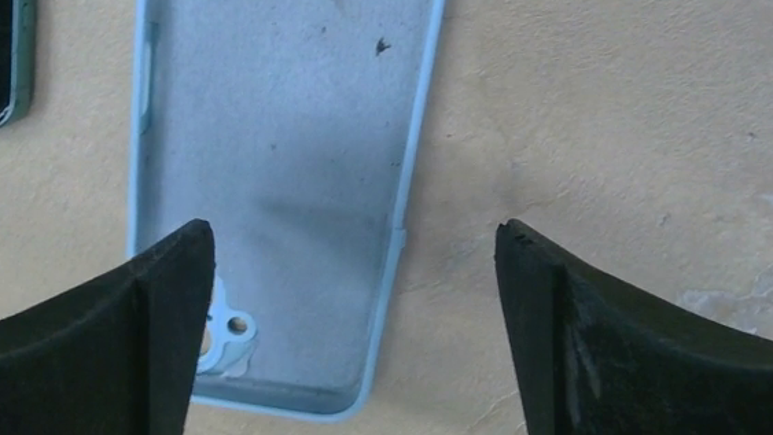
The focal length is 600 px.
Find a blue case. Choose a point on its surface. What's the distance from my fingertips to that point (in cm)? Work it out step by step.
Where the fingertips would meet: at (354, 231), depth ~ 15.0 cm
Blue case: at (290, 92), depth ~ 16.3 cm
Ahead = object depth - fingertip depth = 16.3 - 15.0 = 1.3 cm
Right of the fingertips ~ -1.8 cm
Down from the fingertips ~ -3.6 cm
Total distance = sqrt(ahead**2 + right**2 + down**2) = sqrt(1.3**2 + (-1.8)**2 + (-3.6)**2) = 4.2 cm
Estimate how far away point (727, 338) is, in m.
0.08
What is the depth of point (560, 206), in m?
0.17
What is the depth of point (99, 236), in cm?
18.1
